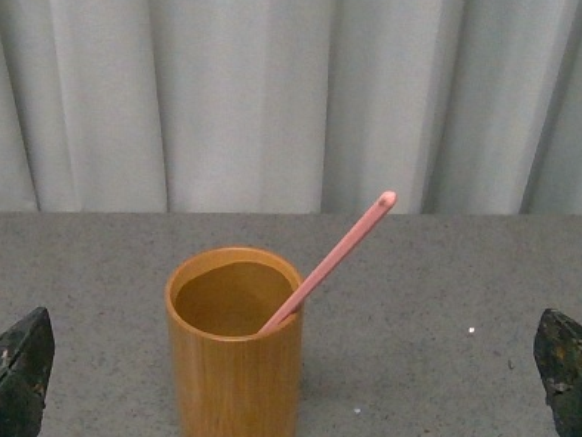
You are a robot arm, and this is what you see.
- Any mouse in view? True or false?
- false
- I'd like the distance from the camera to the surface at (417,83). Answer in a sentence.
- From where the picture was taken, the surface at (417,83) is about 59.2 centimetres away.
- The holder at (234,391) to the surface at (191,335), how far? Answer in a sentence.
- The 3D distance between the holder at (234,391) and the surface at (191,335) comes to 4.5 centimetres.
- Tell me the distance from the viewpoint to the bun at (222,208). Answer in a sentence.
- I don't see a bun.
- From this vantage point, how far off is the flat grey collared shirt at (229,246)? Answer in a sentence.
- I can't spot any flat grey collared shirt.
